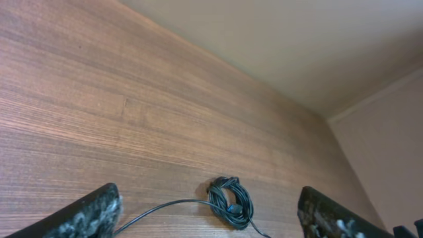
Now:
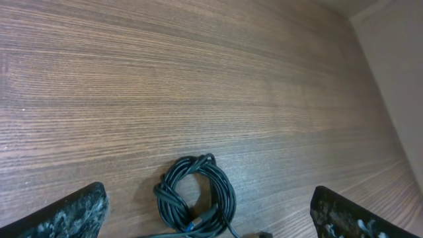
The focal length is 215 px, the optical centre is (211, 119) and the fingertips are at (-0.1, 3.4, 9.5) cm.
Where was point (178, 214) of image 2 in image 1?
[221, 203]
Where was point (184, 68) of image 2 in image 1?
[221, 129]
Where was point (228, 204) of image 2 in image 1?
[249, 207]
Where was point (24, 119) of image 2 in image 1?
[150, 135]
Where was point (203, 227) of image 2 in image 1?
[235, 215]
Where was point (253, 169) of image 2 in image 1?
[261, 200]
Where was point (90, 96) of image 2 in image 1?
[177, 132]
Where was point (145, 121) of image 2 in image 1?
[201, 152]
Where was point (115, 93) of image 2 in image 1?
[188, 134]
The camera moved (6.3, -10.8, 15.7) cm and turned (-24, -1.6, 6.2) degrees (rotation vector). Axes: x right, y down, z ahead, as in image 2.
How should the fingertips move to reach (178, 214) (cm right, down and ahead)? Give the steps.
In image 1: (221, 203)
Lens distortion: small
Corrected for the turn = (221, 203) rotated by (24, 1.6, -6.2) degrees = (230, 107)
Parallax in y = 107 − 214 = -107 px
Pixels from centre = 107 − 119 = -12 px
Depth = (focal length × move down − pixels from centre × move ahead) / parallax = (215 × (-10.8) − (-12) × 15.7) / (-107) = (-2322 − (-188.4)) / (-107) = -2133.6 / (-107) = 19.9 cm
Right of the camera = (x − centre x) × depth / focal length = (178 − 211) × 19.9 / 215 = -3.1 cm
Down from the camera = (y − centre y) × depth / focal length = (214 − 119) × 19.9 / 215 = 8.8 cm
Offset = (right, down, depth) − fingertips = (-3.1, 8.8, 19.9) − (-0.1, 3.4, 9.5) = (-3.0, 5.4, 10.4) cm
Would closing now pinch that exact spot? no
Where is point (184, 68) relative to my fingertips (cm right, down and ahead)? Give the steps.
In image 1: (221, 129)
Lens distortion: small
Corrected for the turn = (221, 129) rotated by (24, 1.6, -6.2) degrees = (224, 33)
Parallax in x = 224 − 184 = 40 px
Pixels from centre = 224 − 211 = 13 px
Depth = (focal length × move right − pixels from centre × move ahead) / parallax = (215 × 6.3 − 13 × 15.7) / 40 = (1354.5 − 204.1) / 40 = 1150.4 / 40 = 28.8 cm
Right of the camera = (x − centre x) × depth / focal length = (184 − 211) × 28.8 / 215 = -3.6 cm
Down from the camera = (y − centre y) × depth / focal length = (68 − 119) × 28.8 / 215 = -6.8 cm
Offset = (right, down, depth) − fingertips = (-3.6, -6.8, 28.8) − (-0.1, 3.4, 9.5) = (-3.5, -10.2, 19.3) cm
Would closing now pinch that exact spot? no
